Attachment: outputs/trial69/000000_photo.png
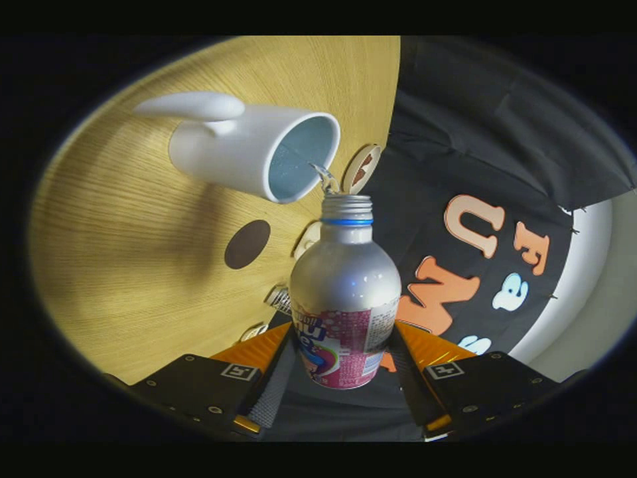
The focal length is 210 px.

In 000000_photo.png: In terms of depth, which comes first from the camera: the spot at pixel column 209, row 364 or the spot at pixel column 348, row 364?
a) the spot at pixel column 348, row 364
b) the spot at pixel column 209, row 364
b
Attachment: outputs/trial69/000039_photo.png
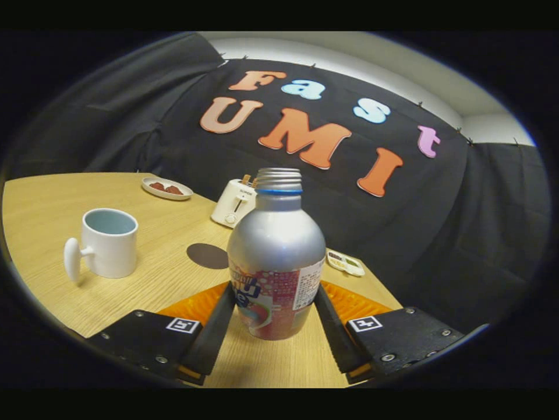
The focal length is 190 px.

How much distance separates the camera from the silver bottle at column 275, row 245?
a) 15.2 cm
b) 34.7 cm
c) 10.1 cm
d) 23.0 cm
c
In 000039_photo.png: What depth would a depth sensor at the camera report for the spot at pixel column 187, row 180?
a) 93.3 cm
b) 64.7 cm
a
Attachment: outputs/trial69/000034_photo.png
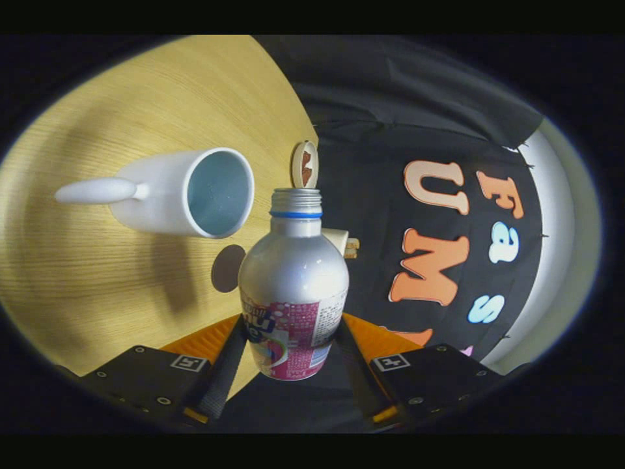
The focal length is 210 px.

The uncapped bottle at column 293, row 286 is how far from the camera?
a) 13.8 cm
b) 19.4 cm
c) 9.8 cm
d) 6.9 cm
c
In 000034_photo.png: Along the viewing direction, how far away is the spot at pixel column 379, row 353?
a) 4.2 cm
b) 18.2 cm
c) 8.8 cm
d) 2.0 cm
c
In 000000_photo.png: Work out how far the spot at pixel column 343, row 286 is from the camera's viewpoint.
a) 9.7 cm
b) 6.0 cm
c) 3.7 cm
a
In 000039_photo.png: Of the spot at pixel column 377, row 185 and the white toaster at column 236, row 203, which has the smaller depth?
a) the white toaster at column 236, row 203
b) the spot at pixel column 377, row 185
a
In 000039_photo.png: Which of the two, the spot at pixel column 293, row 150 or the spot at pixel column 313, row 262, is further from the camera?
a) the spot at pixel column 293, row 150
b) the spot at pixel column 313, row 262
a
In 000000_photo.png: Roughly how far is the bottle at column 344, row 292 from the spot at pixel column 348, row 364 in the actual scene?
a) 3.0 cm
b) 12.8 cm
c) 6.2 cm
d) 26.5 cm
c
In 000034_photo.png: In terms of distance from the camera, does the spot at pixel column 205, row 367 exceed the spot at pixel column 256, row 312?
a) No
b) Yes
a
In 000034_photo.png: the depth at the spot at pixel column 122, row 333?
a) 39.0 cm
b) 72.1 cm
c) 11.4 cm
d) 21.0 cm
c
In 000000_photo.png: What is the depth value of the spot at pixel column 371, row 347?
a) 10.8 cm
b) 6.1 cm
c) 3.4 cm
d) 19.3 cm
a
